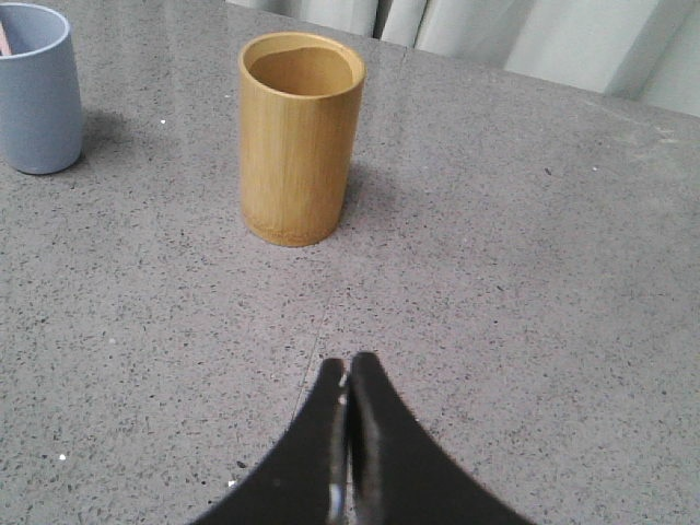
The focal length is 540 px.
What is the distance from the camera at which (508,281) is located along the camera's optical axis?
413 mm

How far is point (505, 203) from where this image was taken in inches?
18.79

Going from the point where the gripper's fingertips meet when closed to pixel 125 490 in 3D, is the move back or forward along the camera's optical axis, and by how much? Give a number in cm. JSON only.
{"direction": "forward", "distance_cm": 15.8}

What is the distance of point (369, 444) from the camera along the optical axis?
0.079 m

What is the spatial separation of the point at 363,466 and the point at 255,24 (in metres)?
0.639

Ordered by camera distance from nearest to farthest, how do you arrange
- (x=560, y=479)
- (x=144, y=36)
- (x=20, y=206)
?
(x=560, y=479)
(x=20, y=206)
(x=144, y=36)

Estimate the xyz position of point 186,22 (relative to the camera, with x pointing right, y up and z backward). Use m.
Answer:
(-0.182, 0.259, -0.618)

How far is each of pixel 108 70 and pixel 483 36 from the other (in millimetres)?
422

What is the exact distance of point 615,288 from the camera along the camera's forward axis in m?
0.424

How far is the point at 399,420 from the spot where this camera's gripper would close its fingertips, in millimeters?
32

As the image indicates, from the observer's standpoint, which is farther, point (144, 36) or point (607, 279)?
point (144, 36)

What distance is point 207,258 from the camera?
386 mm

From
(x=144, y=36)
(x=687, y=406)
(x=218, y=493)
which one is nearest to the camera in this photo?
(x=218, y=493)

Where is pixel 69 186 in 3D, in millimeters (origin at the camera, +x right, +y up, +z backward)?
(-212, 49, -415)

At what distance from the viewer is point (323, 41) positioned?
371 millimetres

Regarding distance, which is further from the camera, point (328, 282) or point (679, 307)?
point (679, 307)

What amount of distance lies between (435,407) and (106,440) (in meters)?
0.188

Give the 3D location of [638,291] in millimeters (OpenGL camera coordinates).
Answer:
(228, -32, -425)

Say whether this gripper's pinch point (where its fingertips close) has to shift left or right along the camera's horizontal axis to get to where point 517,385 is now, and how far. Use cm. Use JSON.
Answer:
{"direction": "right", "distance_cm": 10.8}

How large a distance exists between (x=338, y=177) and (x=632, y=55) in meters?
0.436

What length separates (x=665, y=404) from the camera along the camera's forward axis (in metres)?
0.356

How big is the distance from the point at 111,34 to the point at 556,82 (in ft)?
1.653

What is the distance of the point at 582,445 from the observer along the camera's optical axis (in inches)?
12.89

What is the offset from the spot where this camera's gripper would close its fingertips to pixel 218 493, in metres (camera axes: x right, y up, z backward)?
(-0.069, -0.094, -0.164)

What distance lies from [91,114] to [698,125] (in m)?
0.644

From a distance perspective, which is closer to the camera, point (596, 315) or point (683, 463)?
point (683, 463)

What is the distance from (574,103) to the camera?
0.616m
